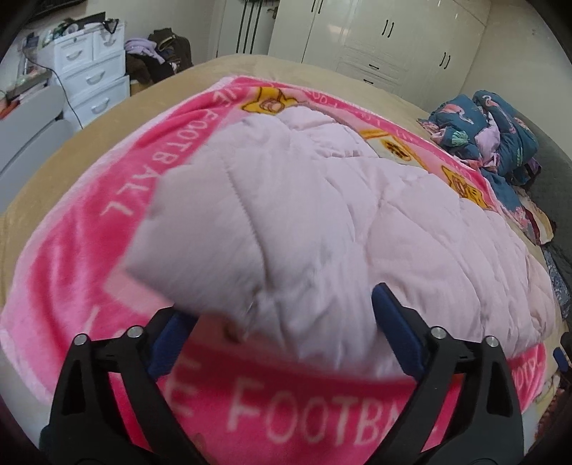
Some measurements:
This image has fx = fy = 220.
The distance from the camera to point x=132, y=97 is 458 millimeters.
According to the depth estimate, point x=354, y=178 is 170 millimeters from the camera.
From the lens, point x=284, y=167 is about 123 millimeters away.
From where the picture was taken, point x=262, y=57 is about 1146 millimeters away.
